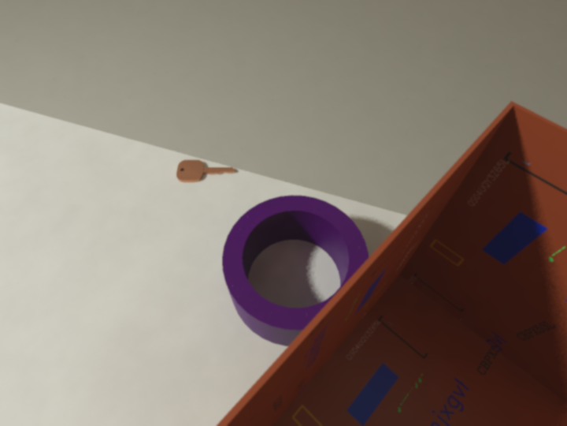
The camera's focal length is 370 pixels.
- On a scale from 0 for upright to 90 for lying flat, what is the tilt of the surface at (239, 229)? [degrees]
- 90°
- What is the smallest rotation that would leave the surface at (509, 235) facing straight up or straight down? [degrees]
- 90°
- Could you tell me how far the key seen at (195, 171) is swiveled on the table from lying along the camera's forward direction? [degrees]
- 90°
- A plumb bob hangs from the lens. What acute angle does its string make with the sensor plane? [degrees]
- 58°
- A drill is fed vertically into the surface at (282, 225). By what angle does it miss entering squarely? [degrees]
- 90°
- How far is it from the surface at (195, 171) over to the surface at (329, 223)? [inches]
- 6.0 inches
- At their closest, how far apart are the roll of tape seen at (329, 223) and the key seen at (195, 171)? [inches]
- 2.9 inches
